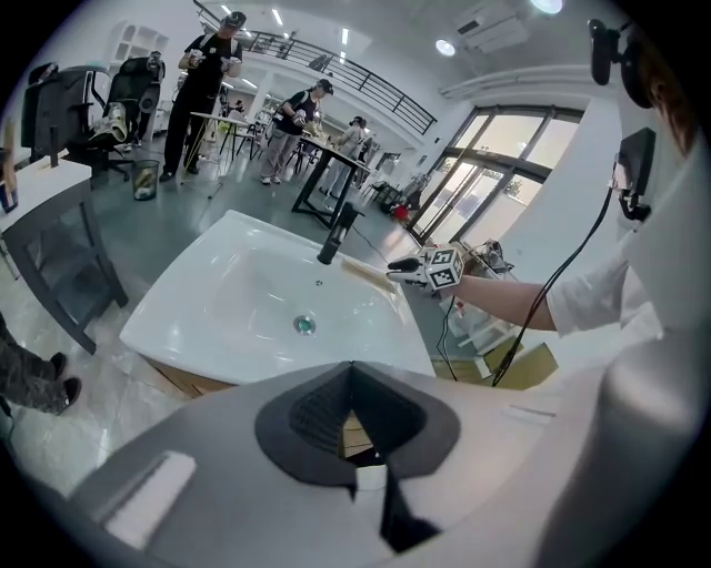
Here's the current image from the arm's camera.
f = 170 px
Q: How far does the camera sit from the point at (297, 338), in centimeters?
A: ~28.2 centimeters
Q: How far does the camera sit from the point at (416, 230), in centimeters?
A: ~389.1 centimeters
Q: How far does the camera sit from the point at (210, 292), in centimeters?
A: ~23.9 centimeters
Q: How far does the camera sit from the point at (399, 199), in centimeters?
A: ~423.0 centimeters
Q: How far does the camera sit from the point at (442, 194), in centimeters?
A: ~340.3 centimeters
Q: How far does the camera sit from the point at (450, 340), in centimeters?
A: ~146.8 centimeters
